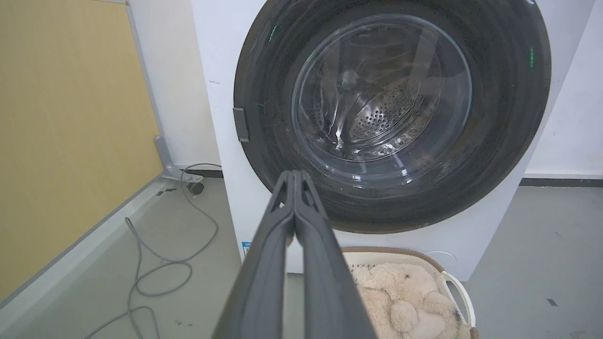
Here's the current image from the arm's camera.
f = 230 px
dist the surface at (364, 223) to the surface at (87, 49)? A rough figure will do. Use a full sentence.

The estimated distance from the surface at (87, 49) to the surface at (364, 223) is 38 inches.

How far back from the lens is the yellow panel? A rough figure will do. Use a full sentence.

Looking through the camera, the yellow panel is about 26 inches away.

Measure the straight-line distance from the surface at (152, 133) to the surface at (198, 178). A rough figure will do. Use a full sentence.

Taking depth into account, the surface at (152, 133) and the surface at (198, 178) are 11 inches apart.

